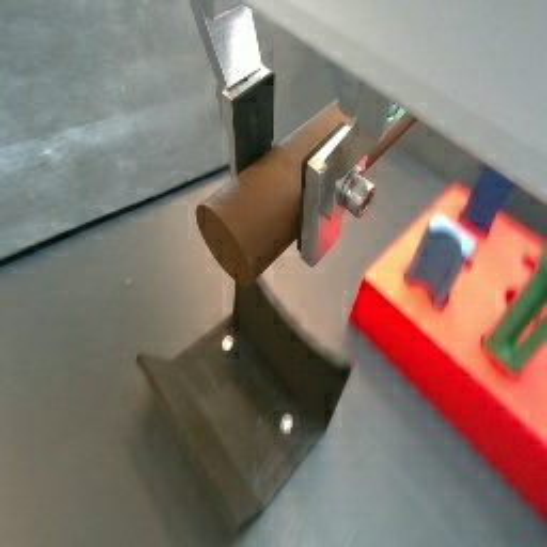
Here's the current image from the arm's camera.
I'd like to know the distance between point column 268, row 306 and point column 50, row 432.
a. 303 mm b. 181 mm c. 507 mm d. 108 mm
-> b
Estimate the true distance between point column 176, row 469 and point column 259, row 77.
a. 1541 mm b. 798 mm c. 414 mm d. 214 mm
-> d
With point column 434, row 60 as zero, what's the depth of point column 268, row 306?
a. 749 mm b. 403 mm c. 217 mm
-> c
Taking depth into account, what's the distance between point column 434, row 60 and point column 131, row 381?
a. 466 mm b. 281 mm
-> b
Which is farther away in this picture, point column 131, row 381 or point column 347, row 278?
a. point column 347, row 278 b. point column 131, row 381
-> a
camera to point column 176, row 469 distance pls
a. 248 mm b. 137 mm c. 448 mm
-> a
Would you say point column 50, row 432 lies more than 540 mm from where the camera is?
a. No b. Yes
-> a
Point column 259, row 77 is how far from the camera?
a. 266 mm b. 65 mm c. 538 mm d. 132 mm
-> d
